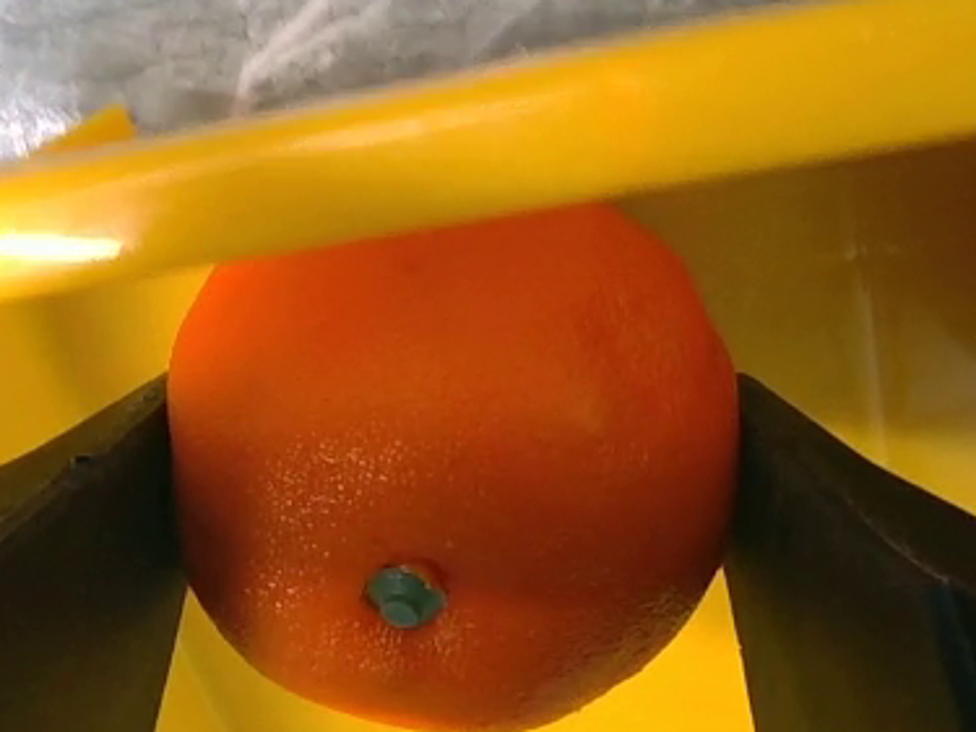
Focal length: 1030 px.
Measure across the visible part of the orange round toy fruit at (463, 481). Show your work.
Physical size ~ 6.6 cm
Edges: (179, 527), (737, 438)
Size in the image = sqrt((737 - 179)**2 + (527 - 438)**2) = 565 px
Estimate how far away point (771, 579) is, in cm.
11.4
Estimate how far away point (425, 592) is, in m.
0.109
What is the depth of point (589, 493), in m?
0.108
